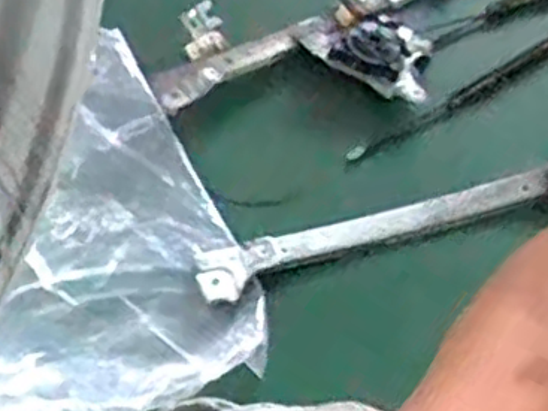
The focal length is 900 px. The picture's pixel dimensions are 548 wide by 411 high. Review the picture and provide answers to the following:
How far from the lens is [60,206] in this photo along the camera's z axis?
1.026 meters

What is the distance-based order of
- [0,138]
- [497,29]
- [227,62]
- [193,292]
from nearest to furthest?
[0,138] → [193,292] → [227,62] → [497,29]

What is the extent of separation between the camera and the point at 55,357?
36.38 inches

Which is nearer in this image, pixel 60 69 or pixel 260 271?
pixel 60 69

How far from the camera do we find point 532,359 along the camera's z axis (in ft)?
0.978

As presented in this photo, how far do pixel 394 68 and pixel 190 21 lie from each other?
0.856 ft

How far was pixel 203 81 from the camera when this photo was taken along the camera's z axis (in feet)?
3.574

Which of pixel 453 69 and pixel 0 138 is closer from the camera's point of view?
pixel 0 138

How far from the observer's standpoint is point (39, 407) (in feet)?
2.852

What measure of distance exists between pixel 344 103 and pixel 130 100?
0.267m

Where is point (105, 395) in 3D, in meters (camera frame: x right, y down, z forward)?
(-0.172, 0.193, 0.900)

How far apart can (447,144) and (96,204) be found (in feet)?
1.503

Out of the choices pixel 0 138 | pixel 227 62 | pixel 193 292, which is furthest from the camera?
pixel 227 62

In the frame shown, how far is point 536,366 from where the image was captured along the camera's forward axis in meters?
0.296

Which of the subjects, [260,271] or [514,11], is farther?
[514,11]

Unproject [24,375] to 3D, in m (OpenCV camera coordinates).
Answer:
(-0.253, 0.173, 0.897)

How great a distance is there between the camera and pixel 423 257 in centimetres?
102.3

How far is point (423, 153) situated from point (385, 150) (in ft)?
0.158

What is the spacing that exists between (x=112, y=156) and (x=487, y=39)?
1.704 feet

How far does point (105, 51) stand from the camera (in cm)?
115.6

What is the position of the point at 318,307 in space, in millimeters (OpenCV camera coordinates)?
(50, 114, 1005)

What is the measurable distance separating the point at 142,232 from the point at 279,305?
0.179 m

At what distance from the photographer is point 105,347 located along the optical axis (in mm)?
939
